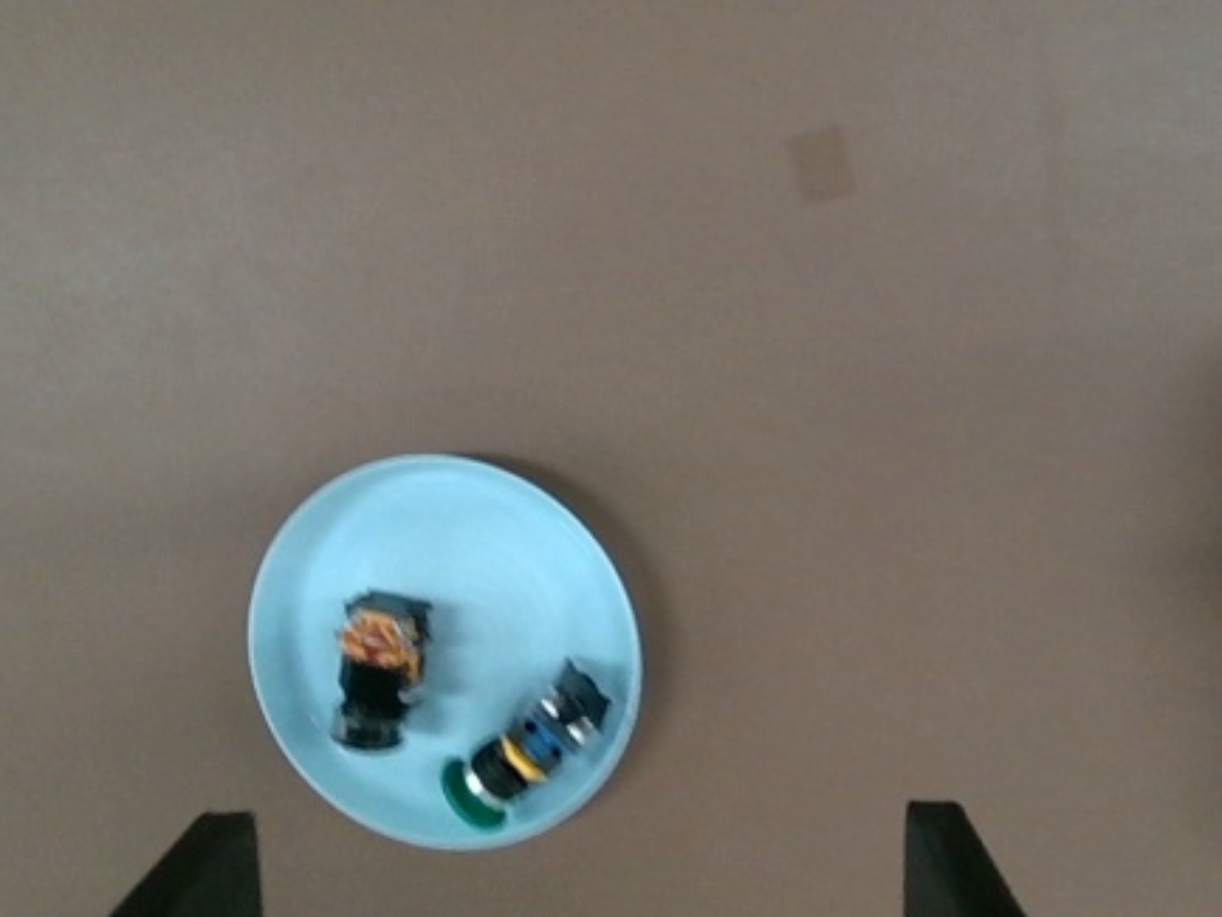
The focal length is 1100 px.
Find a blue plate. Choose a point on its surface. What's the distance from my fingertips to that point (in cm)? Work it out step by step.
Where the fingertips would meet: at (589, 831), depth ≈ 16.4 cm
Blue plate: at (444, 531), depth ≈ 50.5 cm
Forward = object depth - fingertip depth = 50.5 - 16.4 = 34.1 cm
Right of the fingertips ≈ -8.8 cm
Down from the fingertips ≈ -1.0 cm
Total distance = √(forward² + right² + down²) = √(34.1² + (-8.8)² + (-1.0)²) = 35.2 cm
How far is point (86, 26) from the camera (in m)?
0.500
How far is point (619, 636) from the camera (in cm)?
49.3
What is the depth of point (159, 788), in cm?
54.5
